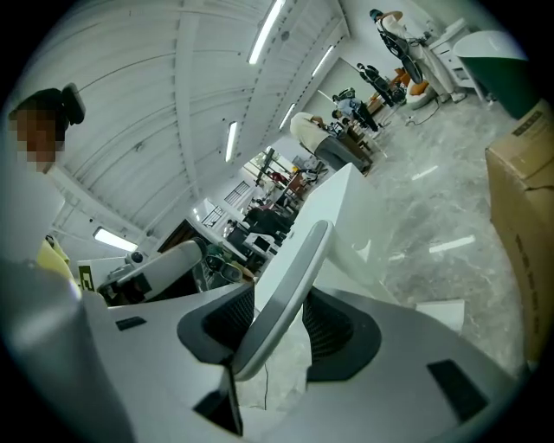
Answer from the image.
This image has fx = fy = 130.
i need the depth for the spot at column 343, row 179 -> 3.4 ft
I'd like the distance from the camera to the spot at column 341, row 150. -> 5.7 ft
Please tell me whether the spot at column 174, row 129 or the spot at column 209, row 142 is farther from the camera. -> the spot at column 209, row 142
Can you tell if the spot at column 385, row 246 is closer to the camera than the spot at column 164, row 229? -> yep
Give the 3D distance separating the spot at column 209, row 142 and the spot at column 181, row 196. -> 5.3 ft
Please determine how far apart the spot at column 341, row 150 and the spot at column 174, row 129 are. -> 8.8 ft
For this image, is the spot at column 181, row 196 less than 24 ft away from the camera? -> yep
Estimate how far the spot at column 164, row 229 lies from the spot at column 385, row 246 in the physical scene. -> 14.2 ft
